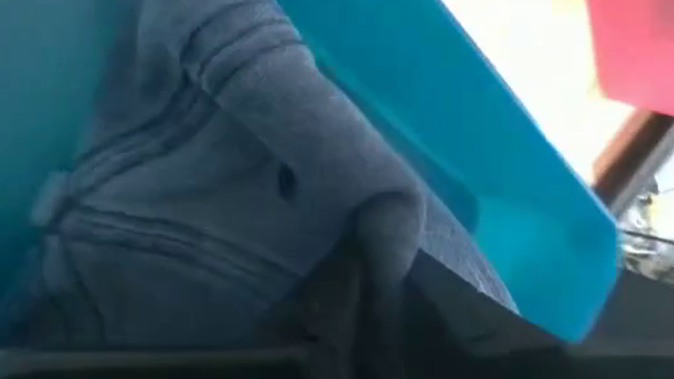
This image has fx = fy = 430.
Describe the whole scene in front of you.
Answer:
A blue-grey fabric item that looks like a cap, with seams meeting at a point and a small dark hole, fills much of the view. It is up against a teal-blue container with a smooth, straight side. In the top right, a pinkish-red object shows against a bright background, and the whole view is rather blurry.
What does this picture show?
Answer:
It shows a blurry close-up of a blue-grey cap-like fabric item by a teal-blue container, with part of a pinkish-red object in the top right corner.
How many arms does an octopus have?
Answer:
An octopus has eight arms.
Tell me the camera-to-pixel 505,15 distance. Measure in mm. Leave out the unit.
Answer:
206
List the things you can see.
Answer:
Blue-grey fabric cap, teal-blue bin, pinkish-red object
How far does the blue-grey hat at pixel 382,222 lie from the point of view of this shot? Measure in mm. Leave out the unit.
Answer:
90
